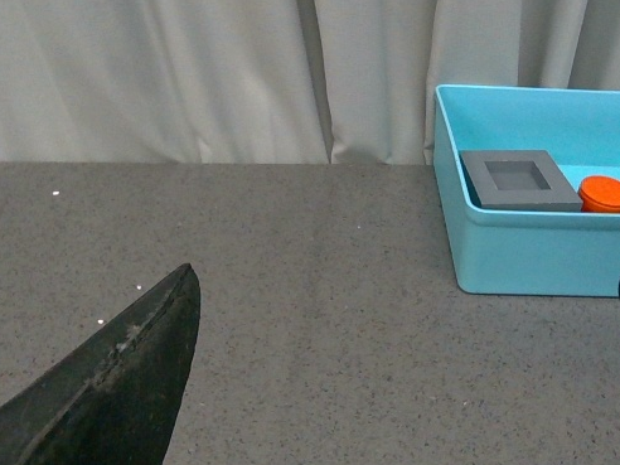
[request] Q: how far are the fingertips from the square-recess gray cube at x=509, y=179? Answer in a sentence.
[reply] The square-recess gray cube at x=509, y=179 lies roughly 40 cm from the fingertips.
